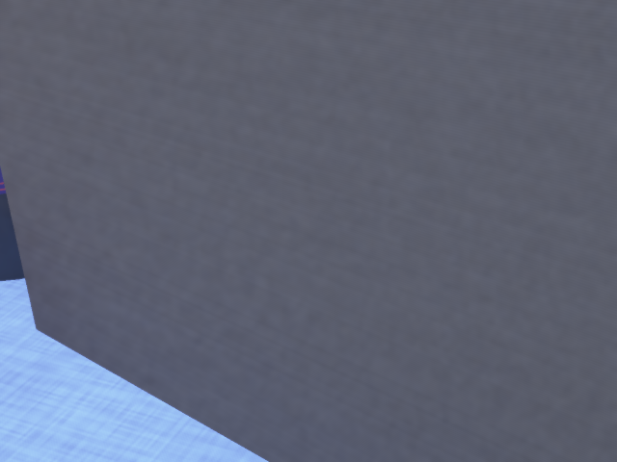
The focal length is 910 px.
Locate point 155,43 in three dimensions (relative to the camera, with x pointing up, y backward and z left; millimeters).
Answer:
(49, -236, 40)

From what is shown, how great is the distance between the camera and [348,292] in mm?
224

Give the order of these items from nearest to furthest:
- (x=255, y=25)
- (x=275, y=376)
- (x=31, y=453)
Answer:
(x=255, y=25), (x=275, y=376), (x=31, y=453)

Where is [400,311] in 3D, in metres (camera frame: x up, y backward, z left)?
(-0.019, -0.214, -0.022)

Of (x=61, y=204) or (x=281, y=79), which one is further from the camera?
(x=61, y=204)

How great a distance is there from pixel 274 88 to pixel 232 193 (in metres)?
0.037

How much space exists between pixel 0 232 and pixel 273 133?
0.196 m

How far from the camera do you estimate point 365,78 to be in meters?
0.194

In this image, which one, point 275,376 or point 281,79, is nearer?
point 281,79

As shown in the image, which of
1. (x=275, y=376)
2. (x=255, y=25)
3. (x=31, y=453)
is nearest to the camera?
(x=255, y=25)

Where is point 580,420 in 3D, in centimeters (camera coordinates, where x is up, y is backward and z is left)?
(-4.0, -19.1, -5.7)

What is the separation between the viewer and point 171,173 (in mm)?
253

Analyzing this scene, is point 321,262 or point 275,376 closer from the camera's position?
point 321,262

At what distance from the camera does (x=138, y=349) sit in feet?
0.995

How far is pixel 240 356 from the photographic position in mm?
265

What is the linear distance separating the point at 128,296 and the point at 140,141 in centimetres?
6.0

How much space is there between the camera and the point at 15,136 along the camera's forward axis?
0.303m

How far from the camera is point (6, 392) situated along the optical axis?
31.4cm

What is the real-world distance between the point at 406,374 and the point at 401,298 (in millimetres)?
21

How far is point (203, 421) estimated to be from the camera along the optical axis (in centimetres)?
29.3

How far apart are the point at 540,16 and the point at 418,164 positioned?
0.142 feet

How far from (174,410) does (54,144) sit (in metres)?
0.095

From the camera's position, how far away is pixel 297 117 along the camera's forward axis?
0.212 m
